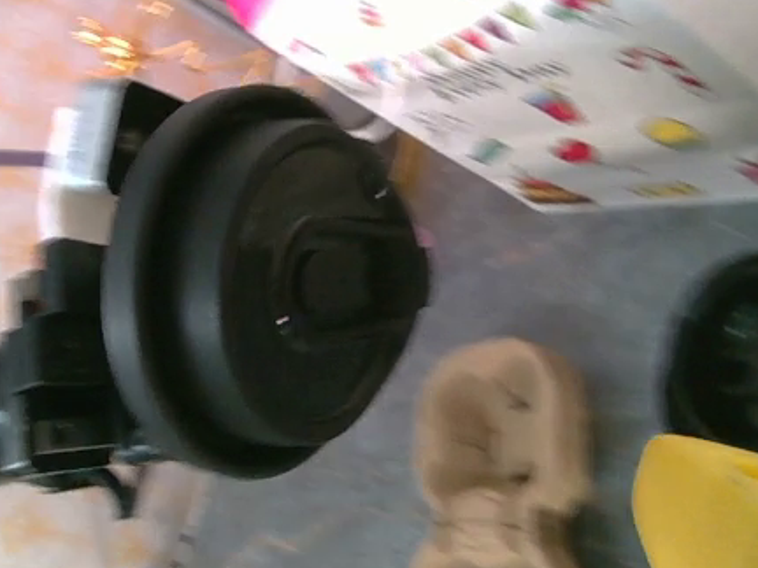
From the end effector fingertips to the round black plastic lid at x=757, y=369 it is 285 mm.
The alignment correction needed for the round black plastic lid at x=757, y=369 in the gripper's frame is 201 mm right and 117 mm down.
